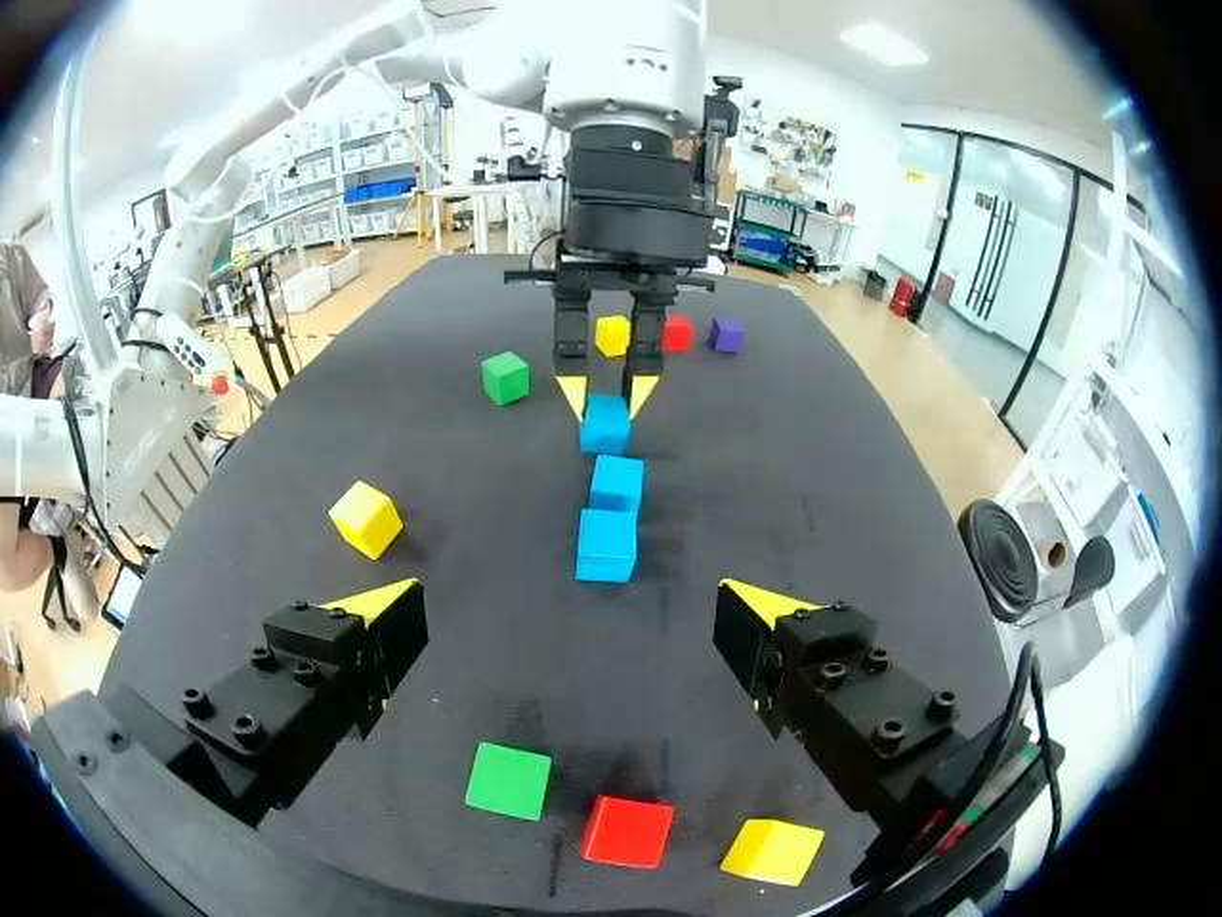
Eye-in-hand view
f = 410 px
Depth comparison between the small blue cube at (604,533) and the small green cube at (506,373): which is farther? small green cube
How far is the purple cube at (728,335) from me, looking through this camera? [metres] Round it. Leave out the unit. 0.42
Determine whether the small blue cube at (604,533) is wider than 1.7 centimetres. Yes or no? yes
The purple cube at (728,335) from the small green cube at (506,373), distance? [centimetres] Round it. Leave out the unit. 25
